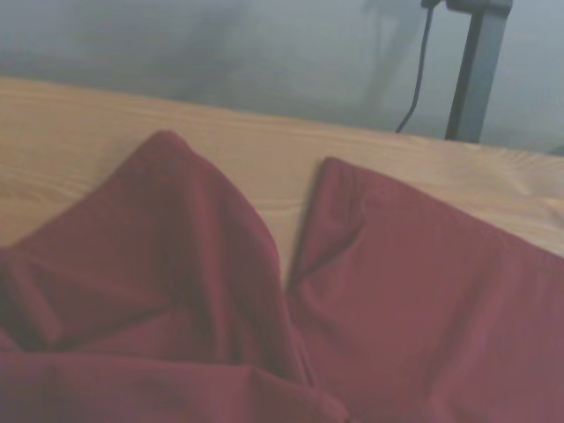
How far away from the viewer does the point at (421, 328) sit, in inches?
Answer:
13.4 in
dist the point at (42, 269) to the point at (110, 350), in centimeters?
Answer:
5.8 cm
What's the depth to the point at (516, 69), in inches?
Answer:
32.6 in
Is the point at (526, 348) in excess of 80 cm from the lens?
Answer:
no
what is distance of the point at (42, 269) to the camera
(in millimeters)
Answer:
292 mm
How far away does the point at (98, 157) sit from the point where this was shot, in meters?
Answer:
0.333 m
